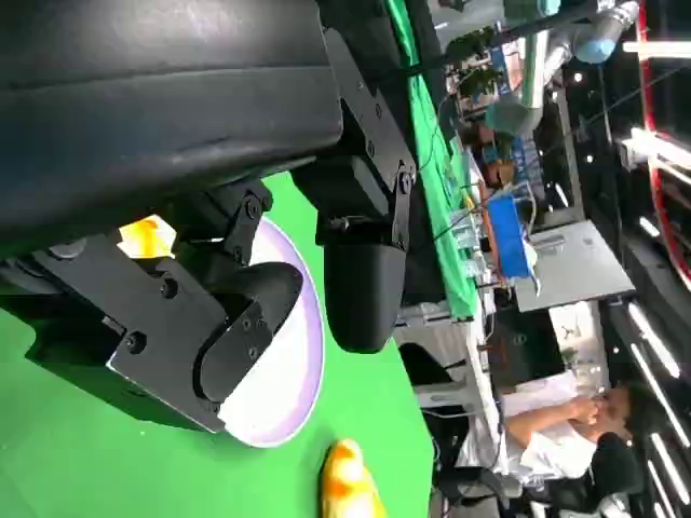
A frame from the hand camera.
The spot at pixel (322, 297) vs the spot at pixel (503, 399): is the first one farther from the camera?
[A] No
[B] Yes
A

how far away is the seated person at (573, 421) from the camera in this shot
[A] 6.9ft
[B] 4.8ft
B

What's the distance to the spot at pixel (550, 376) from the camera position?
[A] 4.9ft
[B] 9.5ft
A

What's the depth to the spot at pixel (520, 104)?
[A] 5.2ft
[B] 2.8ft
A

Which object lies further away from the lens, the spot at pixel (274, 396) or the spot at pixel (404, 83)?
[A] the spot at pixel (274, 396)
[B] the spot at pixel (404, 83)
B

